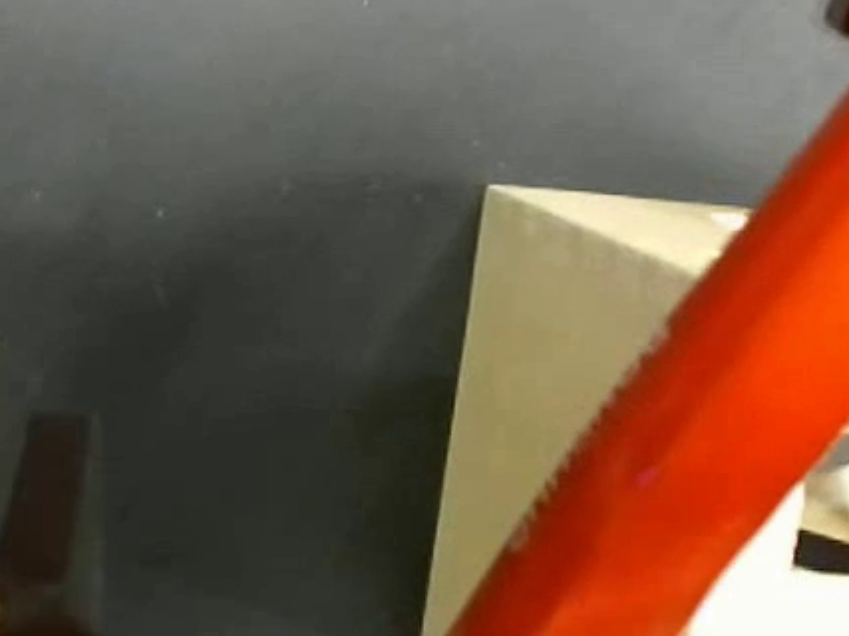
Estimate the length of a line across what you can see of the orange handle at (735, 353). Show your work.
Real span ≈ 1.9 cm
Endpoints: (677, 307), (840, 435)
Apparent span = √((840 − 677)² + (435 − 307)²) = 207 px
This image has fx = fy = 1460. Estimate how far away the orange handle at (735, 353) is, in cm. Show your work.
Depth = focal length × real span / apparent span = 1460 × 1.9 / 207 = 13.4 cm
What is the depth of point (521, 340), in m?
0.357
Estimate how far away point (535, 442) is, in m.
0.343
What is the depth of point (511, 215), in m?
0.368
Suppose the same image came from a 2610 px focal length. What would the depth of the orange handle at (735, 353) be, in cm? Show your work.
Depth = focal length × real span / apparent span = 2610 × 1.9 / 207 = 24.0 cm
